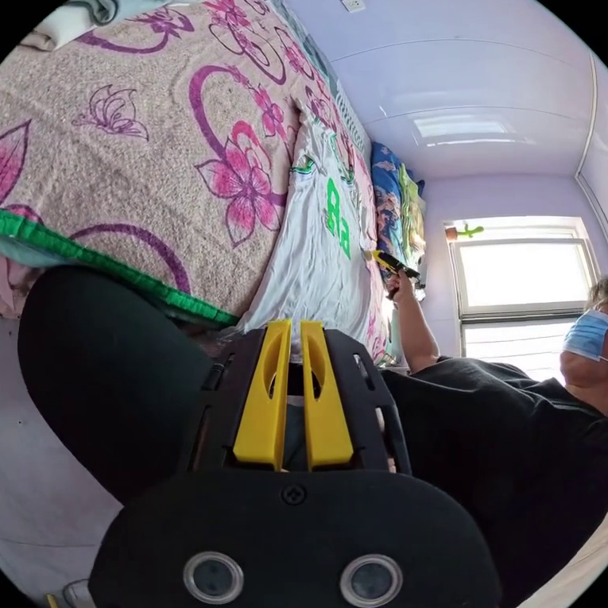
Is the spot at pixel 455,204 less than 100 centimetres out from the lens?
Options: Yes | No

No

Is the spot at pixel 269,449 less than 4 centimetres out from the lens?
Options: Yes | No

No

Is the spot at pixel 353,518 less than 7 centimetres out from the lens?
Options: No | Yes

Yes

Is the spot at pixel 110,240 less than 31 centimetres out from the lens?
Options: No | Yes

Yes

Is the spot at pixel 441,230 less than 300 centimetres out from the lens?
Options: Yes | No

Yes

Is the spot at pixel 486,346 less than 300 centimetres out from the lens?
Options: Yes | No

Yes

